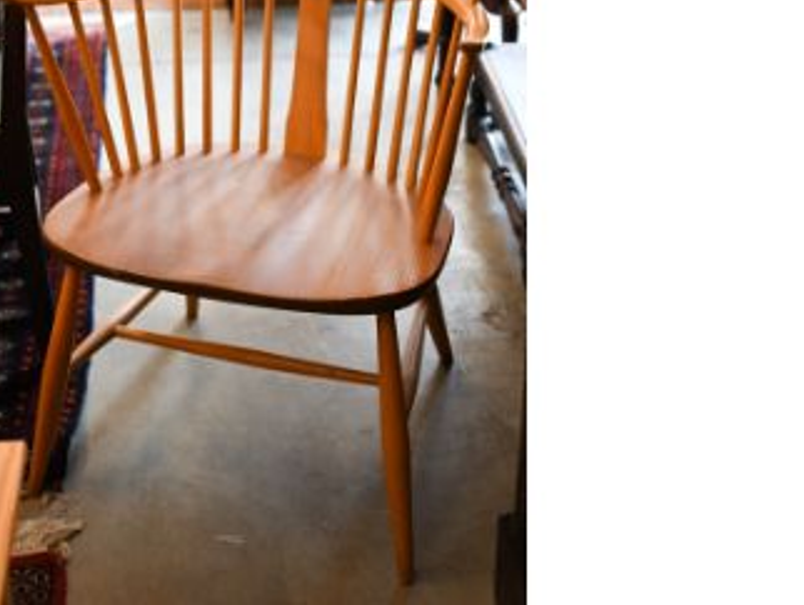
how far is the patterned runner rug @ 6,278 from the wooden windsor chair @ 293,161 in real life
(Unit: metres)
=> Estimated: 0.65 m.
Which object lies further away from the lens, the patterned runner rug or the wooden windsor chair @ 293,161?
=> The patterned runner rug.
